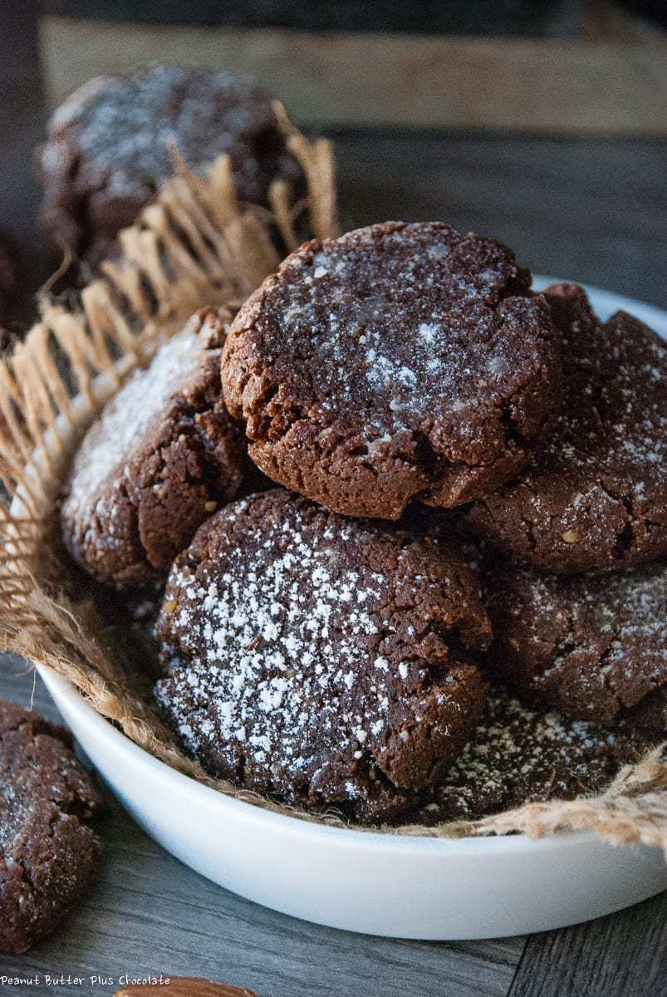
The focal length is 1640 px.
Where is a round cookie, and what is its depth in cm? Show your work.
Location: (393, 368)
Endpoints: (225, 392), (554, 347)
Size in pixels = √((554 − 225)² + (392 − 347)²) = 332 px
Real size ≈ 5.9 cm
Distance from the camera = focal length × real size / size in pixels = 1640 × 5.9 / 332 = 29.1 cm
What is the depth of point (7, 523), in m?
0.332
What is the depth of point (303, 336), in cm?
29.6
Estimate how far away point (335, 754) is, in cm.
29.0
